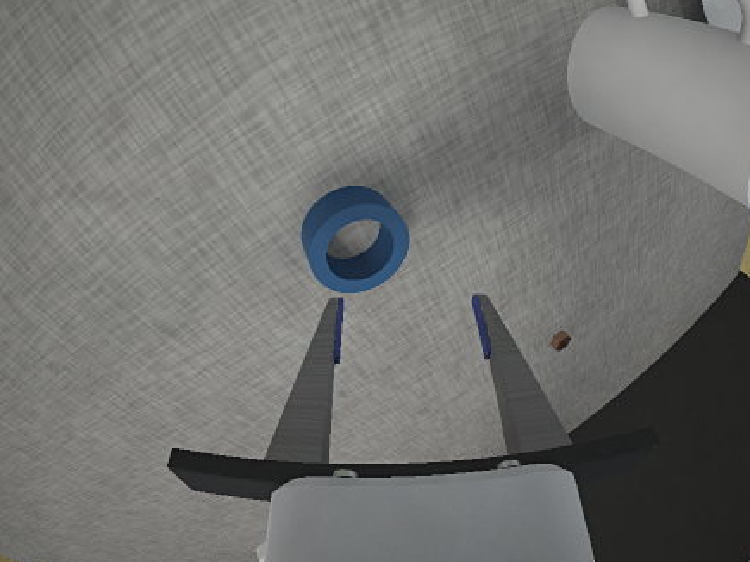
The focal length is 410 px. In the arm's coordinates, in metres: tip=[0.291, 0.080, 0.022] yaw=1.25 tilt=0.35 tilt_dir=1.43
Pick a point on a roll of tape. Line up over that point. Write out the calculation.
Roll of tape: pixel (368, 261)
Going straight down, the gripper lands at: (349, 206)
Gap right in the image ≈ 0.006 m
Gap up in the image ≈ -0.028 m
Image right, in the arm's axes = (cos(yaw), sin(yaw)) = (cos(1.25), sin(1.25)) = (0.315, 0.949)
Image up, in the arm's axes = (-sin(yaw), cos(yaw)) = (-0.949, 0.315)
Move = gap right · image right + gap up · image up = 0.006 · (0.315, 0.949) + (-0.028) · (-0.949, 0.315) = (0.028, -0.003) m
Goal = tip + move = (0.291, 0.080) + (0.028, -0.003) = (0.319, 0.077) m
Length of the move = √(0.028² + (-0.003)²) = 0.028 m
Already lined up (within 0.02 m)? 0.028 ≥ 0.02, so no
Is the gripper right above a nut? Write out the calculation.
Nut: pixel (561, 340)
Going straight down, the gripper lands at: (349, 206)
Gap right in the image ≈ 0.174 m
Gap up in the image ≈ -0.159 m
Image right, in the arm's axes = (cos(yaw), sin(yaw)) = (cos(1.25), sin(1.25)) = (0.315, 0.949)
Image up, in the arm's axes = (-sin(yaw), cos(yaw)) = (-0.949, 0.315)
Move = gap right · image right + gap up · image up = 0.174 · (0.315, 0.949) + (-0.159) · (-0.949, 0.315) = (0.206, 0.115) m
Goal = tip + move = (0.291, 0.080) + (0.206, 0.115) = (0.497, 0.195) m
Length of the move = √(0.206² + 0.115²) = 0.236 m
Lined up (within 0.02 m)? 0.236 ≥ 0.02, so no
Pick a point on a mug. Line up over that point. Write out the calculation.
Mug: pixel (692, 83)
Going straight down, the gripper lands at: (349, 206)
Gap right in the image ≈ 0.126 m
Gap up in the image ≈ 0.072 m
Image right, in the arm's axes = (cos(yaw), sin(yaw)) = (cos(1.25), sin(1.25)) = (0.315, 0.949)
Image up, in the arm's axes = (-sin(yaw), cos(yaw)) = (-0.949, 0.315)
Move = gap right · image right + gap up · image up = 0.126 · (0.315, 0.949) + 0.072 · (-0.949, 0.315) = (-0.029, 0.142) m
Goal = tip + move = (0.291, 0.080) + (-0.029, 0.142) = (0.262, 0.222) m
Length of the move = √((-0.029)² + 0.142²) = 0.145 m
Already lined up (within 0.02 m)? 0.145 ≥ 0.02, so no
